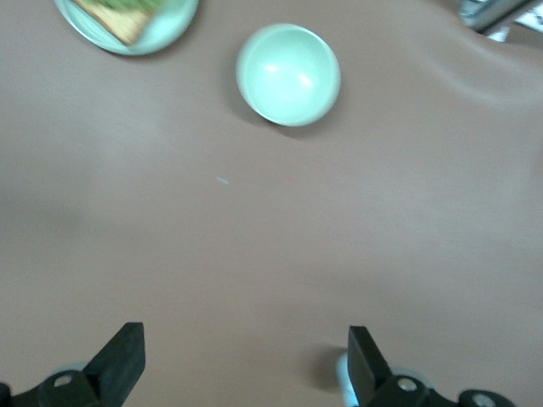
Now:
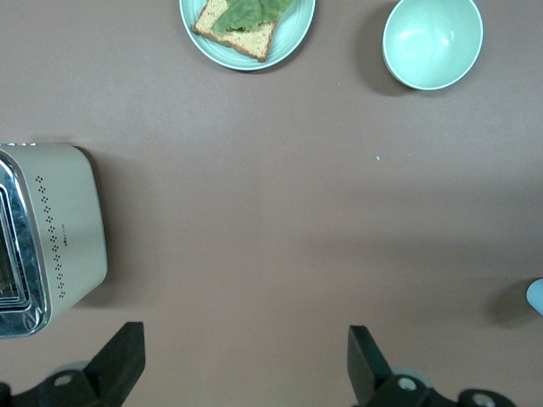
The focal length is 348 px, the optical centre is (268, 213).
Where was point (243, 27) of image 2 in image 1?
[110, 3]
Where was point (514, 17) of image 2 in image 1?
[376, 88]
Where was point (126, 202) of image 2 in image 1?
out of view
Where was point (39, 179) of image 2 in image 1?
out of view
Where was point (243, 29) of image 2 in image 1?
[110, 6]
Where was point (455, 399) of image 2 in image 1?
on the gripper
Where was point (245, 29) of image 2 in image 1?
[112, 5]
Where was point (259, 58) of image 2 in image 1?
[125, 43]
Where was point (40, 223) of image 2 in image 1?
out of view
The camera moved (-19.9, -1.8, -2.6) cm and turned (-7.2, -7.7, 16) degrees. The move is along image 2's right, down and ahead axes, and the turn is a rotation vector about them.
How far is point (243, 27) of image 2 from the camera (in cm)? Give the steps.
In image 1: (110, 3)
Lens distortion: small
With the camera's turn undone = (110, 3) rotated by (7.2, 7.7, -16) degrees = (96, 3)
Parallax in x = 96 - 243 = -147 px
Pixels from centre = 96 - 268 = -172 px
Depth = (focal length · move right - pixels from centre · move ahead) / parallax = (348 · (-19.9) - (-172) · (-2.6)) / (-147) = (-6925.2 - 447.2) / (-147) = -7372.4 / (-147) = 50.2 cm
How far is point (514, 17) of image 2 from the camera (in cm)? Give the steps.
In image 1: (376, 88)
Lens distortion: small
With the camera's turn undone = (376, 88) rotated by (7.2, 7.7, -16) degrees = (387, -6)
Parallax in x = 387 - 514 = -127 px
Pixels from centre = 387 - 268 = 119 px
Depth = (focal length · move right - pixels from centre · move ahead) / parallax = (348 · (-19.9) - 119 · (-2.6)) / (-127) = (-6925.2 - (-309.4)) / (-127) = -6615.8 / (-127) = 52.1 cm
